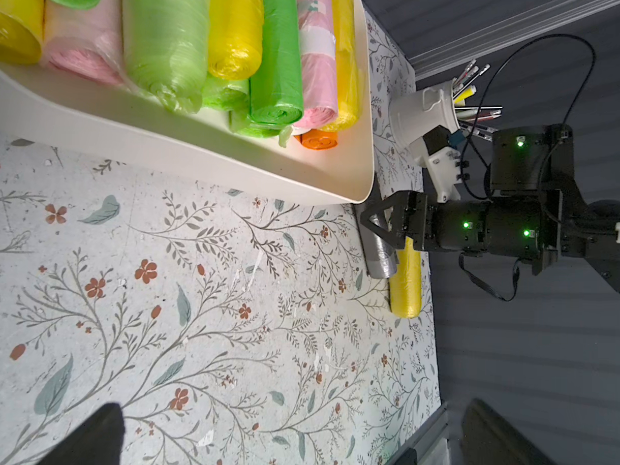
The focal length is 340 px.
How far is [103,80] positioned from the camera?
217 mm

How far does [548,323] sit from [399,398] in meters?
0.327

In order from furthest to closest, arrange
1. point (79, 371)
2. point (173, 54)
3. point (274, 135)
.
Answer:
point (274, 135) > point (79, 371) > point (173, 54)

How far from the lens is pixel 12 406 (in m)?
0.177

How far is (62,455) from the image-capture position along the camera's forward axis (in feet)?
0.234

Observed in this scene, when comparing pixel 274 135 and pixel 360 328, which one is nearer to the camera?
pixel 274 135

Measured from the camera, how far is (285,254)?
1.227ft

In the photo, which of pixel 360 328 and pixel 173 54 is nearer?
pixel 173 54

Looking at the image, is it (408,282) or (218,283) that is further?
(408,282)

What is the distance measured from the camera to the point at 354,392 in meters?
0.465

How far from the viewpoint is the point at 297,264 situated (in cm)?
38.9

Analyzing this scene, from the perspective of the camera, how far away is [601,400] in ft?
2.050

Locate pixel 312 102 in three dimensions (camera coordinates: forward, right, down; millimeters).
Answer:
(302, 1, -108)

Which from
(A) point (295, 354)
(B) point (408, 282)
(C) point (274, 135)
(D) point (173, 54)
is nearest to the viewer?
(D) point (173, 54)

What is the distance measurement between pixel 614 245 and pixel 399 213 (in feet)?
0.626

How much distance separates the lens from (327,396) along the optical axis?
1.364 feet

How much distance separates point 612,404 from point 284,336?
617 millimetres

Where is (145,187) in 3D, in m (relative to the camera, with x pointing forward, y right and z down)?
(0.248, -0.124, -0.032)

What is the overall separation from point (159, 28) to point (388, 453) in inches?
22.70

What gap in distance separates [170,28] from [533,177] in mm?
334

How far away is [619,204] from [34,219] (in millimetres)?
448

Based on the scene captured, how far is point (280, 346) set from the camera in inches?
14.01

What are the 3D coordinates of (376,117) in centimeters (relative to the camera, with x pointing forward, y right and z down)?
(61.2, 11.7, -19.2)
